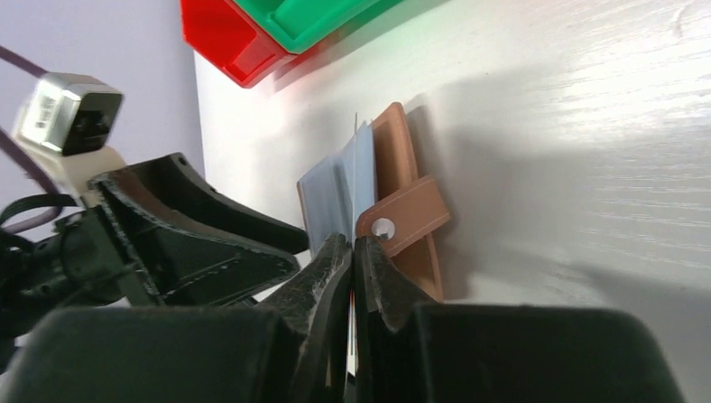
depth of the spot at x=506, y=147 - 0.155 m
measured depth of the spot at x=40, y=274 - 0.238 m
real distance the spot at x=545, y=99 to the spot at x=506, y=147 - 0.024 m
